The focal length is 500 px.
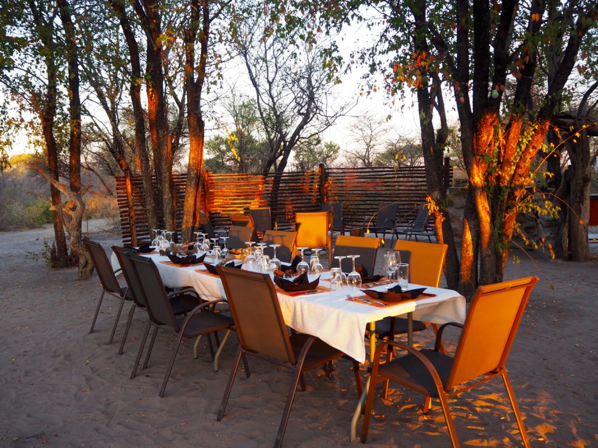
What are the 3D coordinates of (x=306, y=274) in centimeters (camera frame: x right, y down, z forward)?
(5, 38, 375)

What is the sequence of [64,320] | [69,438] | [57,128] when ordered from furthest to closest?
1. [57,128]
2. [64,320]
3. [69,438]

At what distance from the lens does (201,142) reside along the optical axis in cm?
835

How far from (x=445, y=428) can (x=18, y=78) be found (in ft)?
29.8

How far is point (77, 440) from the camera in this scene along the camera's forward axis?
313cm

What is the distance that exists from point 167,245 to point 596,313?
16.4 ft

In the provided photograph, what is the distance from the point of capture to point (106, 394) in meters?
3.81

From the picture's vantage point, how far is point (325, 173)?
14.0 meters

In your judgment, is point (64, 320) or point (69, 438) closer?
point (69, 438)

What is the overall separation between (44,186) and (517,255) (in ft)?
90.9

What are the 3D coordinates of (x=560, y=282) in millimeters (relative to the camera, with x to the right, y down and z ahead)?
(3878, 872, 7395)

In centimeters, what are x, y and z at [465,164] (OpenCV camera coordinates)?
(188, -67, 565)

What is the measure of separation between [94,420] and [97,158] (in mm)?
15329

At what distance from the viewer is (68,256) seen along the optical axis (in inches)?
403

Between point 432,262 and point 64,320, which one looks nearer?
point 432,262

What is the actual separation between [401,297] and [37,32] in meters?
7.65

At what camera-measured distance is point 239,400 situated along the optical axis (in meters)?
3.61

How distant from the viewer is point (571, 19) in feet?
19.8

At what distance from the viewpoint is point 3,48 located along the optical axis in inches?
287

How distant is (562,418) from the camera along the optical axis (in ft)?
10.4

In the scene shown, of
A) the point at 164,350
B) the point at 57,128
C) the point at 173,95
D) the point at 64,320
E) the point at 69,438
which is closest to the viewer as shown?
the point at 69,438

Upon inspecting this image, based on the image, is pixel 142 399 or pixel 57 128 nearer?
pixel 142 399

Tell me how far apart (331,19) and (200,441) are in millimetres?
5651
